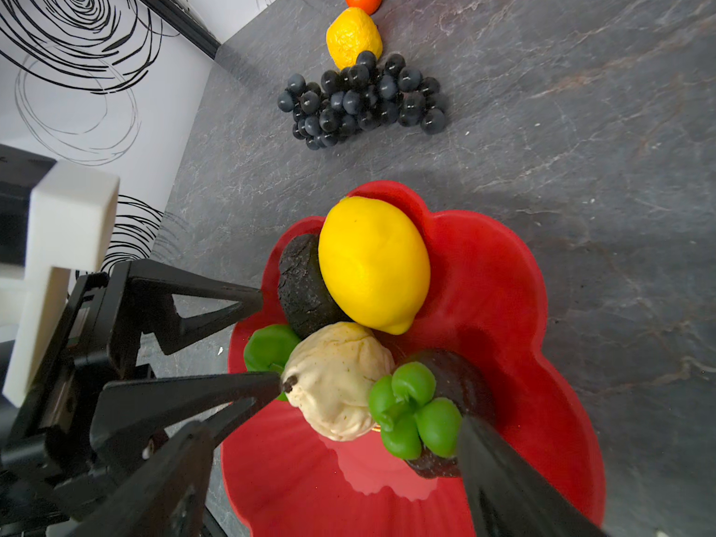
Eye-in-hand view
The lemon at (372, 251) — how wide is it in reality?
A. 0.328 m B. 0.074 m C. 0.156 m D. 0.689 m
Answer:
B. 0.074 m
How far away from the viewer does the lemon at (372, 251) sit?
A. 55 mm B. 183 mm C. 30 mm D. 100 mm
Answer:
B. 183 mm
